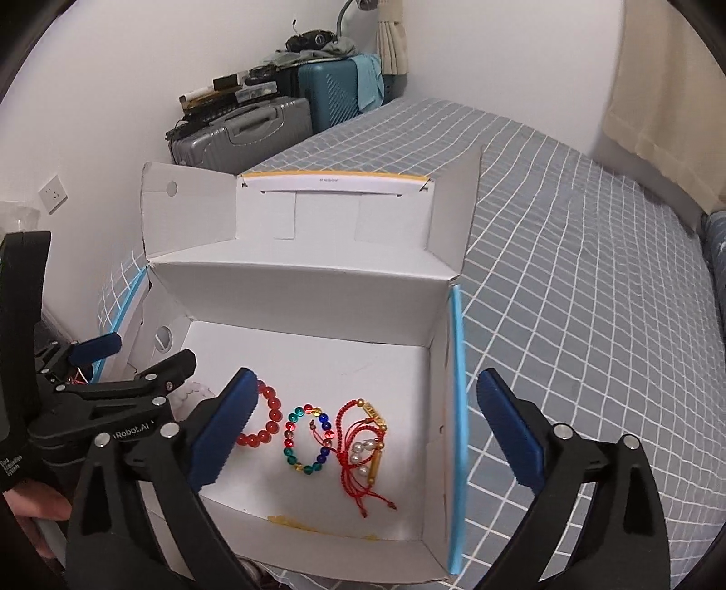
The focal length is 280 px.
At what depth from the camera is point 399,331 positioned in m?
0.300

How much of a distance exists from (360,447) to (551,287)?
1.257ft

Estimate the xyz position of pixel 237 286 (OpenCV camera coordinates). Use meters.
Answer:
(-0.138, -0.010, 0.266)

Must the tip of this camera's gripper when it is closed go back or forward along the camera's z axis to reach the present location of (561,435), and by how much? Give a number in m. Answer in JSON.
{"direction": "back", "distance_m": 0.068}

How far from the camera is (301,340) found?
0.327m

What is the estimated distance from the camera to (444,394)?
0.215 metres

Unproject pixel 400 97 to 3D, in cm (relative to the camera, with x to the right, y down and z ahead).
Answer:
(12.4, -83.8, 96.5)

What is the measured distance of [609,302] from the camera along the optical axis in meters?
0.381

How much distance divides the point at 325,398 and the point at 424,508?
0.158 m

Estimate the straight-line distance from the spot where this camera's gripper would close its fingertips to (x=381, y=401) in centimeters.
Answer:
17.2

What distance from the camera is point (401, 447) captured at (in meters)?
0.253

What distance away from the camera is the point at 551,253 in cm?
45.9

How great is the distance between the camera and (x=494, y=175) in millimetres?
645

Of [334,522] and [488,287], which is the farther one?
[488,287]

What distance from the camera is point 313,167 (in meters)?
0.633

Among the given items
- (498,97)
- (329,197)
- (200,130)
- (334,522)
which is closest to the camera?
(334,522)

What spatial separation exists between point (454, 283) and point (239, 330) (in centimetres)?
26.8

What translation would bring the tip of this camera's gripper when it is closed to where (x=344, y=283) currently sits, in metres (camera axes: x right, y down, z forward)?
(-0.024, -0.047, 0.117)

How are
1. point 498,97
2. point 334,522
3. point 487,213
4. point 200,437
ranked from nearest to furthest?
point 200,437 → point 334,522 → point 487,213 → point 498,97

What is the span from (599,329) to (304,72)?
1.069 meters

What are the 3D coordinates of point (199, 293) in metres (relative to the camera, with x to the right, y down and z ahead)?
(-0.201, -0.002, 0.285)

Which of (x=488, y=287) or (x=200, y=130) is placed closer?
(x=488, y=287)

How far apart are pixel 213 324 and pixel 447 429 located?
0.316 m

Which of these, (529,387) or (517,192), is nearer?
(529,387)

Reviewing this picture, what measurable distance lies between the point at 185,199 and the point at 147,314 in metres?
0.163

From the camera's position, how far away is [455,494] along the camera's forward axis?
13.6cm

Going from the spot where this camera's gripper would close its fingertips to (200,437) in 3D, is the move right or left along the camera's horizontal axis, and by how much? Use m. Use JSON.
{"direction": "left", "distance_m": 0.050}
